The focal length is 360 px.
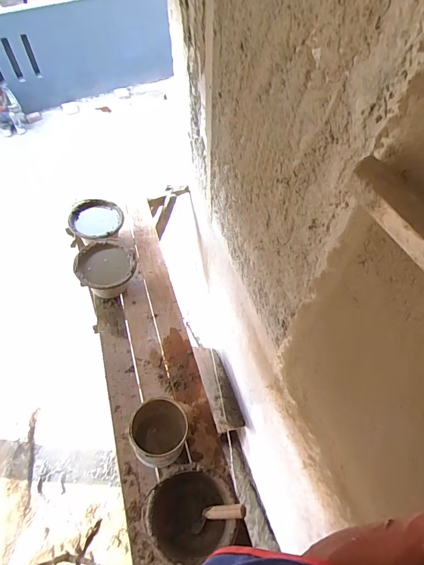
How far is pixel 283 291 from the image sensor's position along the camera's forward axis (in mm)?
1224

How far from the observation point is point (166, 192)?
209.0 cm

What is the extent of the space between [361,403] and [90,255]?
3.847 feet

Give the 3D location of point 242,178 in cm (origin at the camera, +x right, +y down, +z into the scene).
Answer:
(11.1, -37.3, 129.3)

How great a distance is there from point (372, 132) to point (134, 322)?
1239 millimetres

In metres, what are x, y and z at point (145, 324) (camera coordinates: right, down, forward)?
(-0.290, 0.185, 1.579)

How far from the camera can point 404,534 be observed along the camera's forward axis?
32.9 centimetres

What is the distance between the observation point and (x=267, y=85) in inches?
36.47

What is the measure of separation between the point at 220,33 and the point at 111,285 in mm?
994

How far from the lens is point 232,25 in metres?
1.016

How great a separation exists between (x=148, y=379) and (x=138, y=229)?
795mm

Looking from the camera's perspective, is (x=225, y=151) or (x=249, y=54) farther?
(x=225, y=151)

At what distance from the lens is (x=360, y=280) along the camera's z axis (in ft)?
2.484

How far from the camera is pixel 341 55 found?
64.4 cm

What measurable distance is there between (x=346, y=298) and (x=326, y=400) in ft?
1.434

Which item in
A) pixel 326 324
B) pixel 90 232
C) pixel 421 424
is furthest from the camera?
pixel 90 232

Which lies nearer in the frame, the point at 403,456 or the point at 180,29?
the point at 403,456

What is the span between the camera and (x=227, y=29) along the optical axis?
1056 millimetres

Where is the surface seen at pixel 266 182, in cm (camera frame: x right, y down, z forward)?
(16.8, -30.9, 111.1)

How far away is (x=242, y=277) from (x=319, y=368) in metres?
0.610

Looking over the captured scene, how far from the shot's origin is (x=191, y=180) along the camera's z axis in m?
2.080

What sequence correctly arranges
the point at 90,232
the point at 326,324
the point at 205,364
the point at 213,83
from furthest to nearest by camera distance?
the point at 205,364
the point at 90,232
the point at 213,83
the point at 326,324
